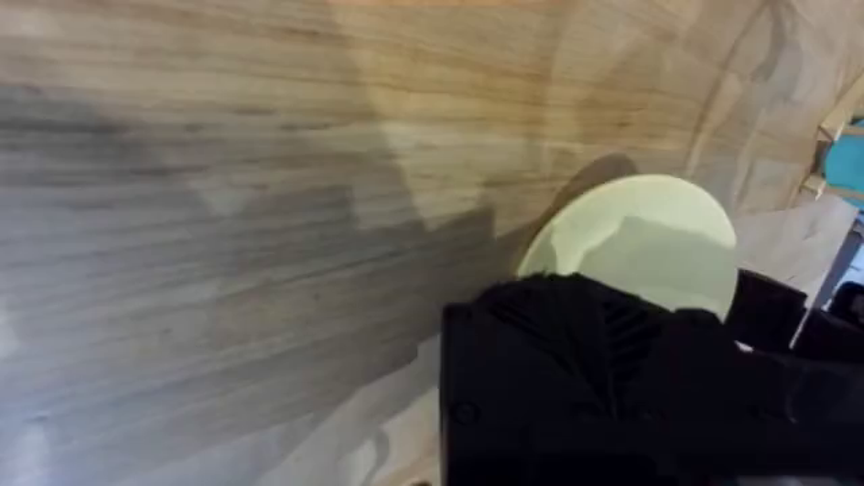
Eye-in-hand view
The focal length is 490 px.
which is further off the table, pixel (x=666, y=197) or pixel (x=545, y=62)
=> Pixel (x=666, y=197).
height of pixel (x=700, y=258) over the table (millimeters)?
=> 44 mm.
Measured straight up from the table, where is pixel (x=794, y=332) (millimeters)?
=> 75 mm.
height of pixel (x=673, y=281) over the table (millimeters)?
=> 39 mm.
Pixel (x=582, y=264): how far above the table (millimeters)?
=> 18 mm.
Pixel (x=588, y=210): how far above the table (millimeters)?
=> 16 mm.
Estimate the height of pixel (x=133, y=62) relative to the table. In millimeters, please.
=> 0 mm.
